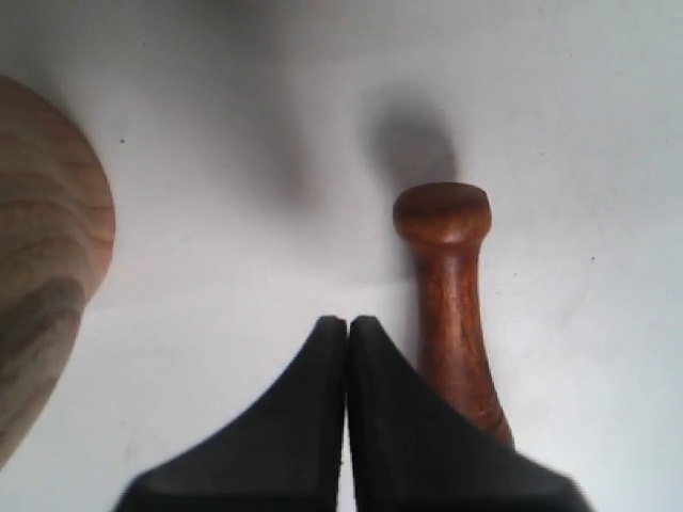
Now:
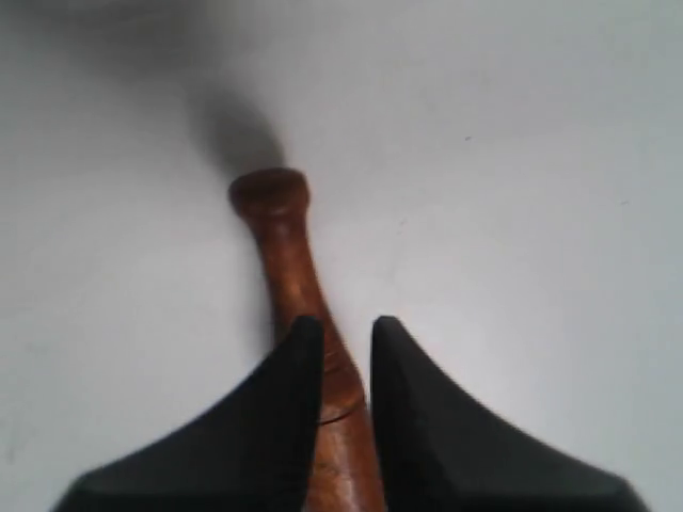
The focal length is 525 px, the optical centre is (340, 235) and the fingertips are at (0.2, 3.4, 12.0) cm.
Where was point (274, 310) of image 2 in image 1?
[422, 352]
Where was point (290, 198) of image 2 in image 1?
[465, 225]
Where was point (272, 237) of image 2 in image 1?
[437, 268]
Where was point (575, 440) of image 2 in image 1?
out of view
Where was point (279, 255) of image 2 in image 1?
[441, 291]
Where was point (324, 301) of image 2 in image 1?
[485, 347]
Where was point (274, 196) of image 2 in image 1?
[446, 220]
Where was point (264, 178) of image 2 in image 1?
[435, 195]
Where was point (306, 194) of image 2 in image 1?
[485, 221]
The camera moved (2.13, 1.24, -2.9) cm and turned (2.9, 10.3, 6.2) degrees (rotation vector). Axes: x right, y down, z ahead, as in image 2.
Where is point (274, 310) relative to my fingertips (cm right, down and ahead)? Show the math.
In image 1: (422, 352)
Lens distortion: small
Corrected for the turn = (422, 352) rotated by (-2.9, -10.3, -6.2) degrees = (341, 374)
Shift in x = 341 - 274 = 67 px
Pixels from centre = 341 - 340 = 1 px
Depth = (focal length * move right - pixels from centre * move ahead) / shift = (525 * 2.13 - 1 * (-2.9)) / 67 = (1118.25 - (-2.9)) / 67 = 1121.15 / 67 = 16.7 cm
Right of the camera = (x - centre x) * depth / focal length = (274 - 340) * 16.7 / 525 = -2.1 cm
Down from the camera = (y - centre y) * depth / focal length = (310 - 235) * 16.7 / 525 = 2.4 cm
From the fingertips = (right, down, depth) - fingertips = (-2.1, 2.4, 16.7) - (0.2, 3.4, 12.0) = (-2.3, -1.0, 4.7) cm
Between the fingers? no
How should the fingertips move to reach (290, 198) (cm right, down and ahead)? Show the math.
In image 1: (465, 225)
Lens distortion: small
Corrected for the turn = (465, 225) rotated by (-2.9, -10.3, -6.2) degrees = (368, 243)
Shift in x = 368 - 290 = 78 px
Pixels from centre = 368 - 340 = 28 px
Depth = (focal length * move right - pixels from centre * move ahead) / shift = (525 * 2.13 - 28 * (-2.9)) / 78 = (1118.25 - (-81.2)) / 78 = 1199.45 / 78 = 15.4 cm
Right of the camera = (x - centre x) * depth / focal length = (290 - 340) * 15.4 / 525 = -1.5 cm
Down from the camera = (y - centre y) * depth / focal length = (198 - 235) * 15.4 / 525 = -1.1 cm
From the fingertips = (right, down, depth) - fingertips = (-1.5, -1.1, 15.4) - (0.2, 3.4, 12.0) = (-1.7, -4.5, 3.4) cm
Between the fingers? no
